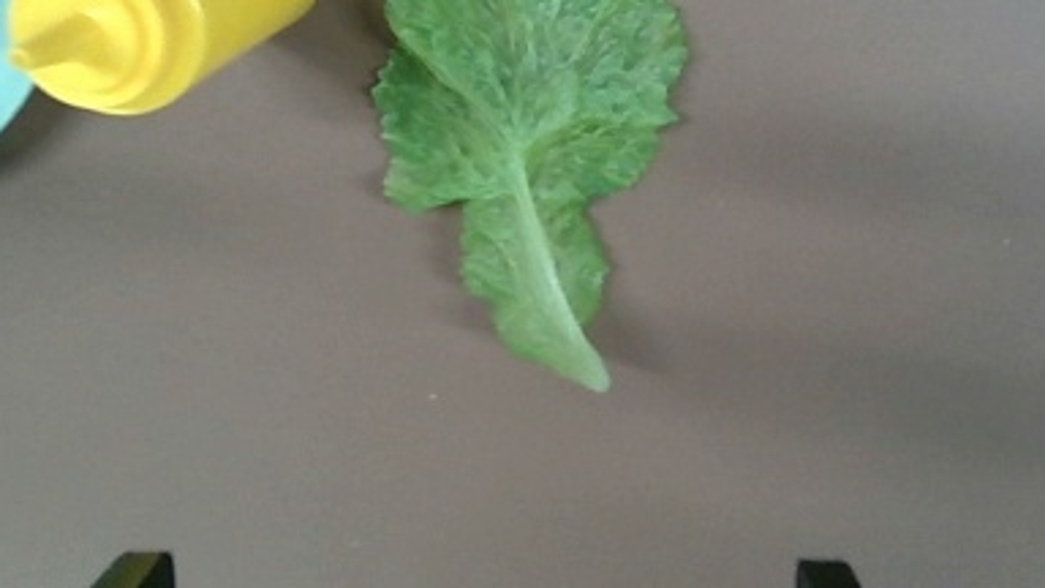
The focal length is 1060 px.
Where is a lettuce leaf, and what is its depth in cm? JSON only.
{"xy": [526, 107], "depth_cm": 38.6}
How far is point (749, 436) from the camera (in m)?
0.452
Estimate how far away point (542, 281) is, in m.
0.391
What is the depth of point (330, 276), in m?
0.431
